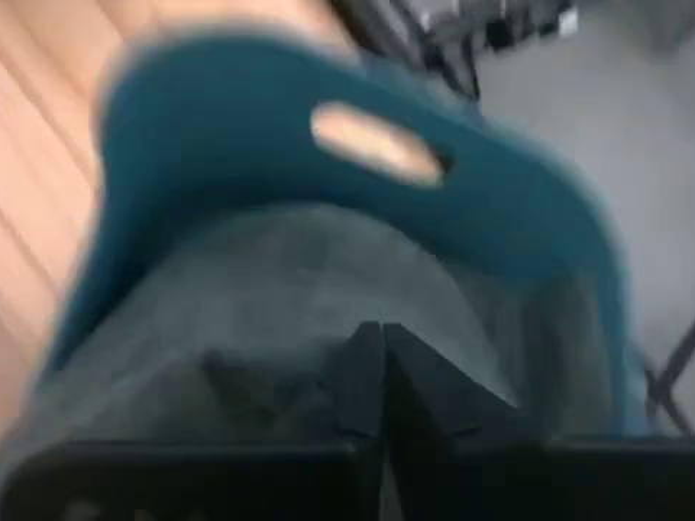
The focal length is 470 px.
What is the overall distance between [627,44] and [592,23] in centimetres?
21.2

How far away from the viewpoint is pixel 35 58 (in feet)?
0.76

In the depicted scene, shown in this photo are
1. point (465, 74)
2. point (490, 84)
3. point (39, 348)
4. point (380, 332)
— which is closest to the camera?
point (380, 332)

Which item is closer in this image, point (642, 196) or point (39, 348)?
point (39, 348)

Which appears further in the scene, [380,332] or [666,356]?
[666,356]

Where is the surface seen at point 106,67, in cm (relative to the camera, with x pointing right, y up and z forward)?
(-12.7, 10.2, 24.4)

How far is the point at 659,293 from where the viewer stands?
1759 mm

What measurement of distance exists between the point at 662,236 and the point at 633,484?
2.19m

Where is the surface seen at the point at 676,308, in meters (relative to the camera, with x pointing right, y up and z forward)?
(1.244, -0.183, 1.779)

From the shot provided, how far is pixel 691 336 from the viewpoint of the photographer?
177.2 cm

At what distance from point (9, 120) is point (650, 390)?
1895 millimetres

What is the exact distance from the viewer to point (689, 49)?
90.61 inches

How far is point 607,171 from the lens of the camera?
5.946 feet

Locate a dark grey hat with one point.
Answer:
(243, 306)

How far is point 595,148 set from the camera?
1.82 metres

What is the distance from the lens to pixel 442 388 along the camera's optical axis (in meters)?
0.07

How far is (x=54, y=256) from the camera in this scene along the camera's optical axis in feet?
0.69

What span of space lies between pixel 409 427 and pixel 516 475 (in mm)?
35
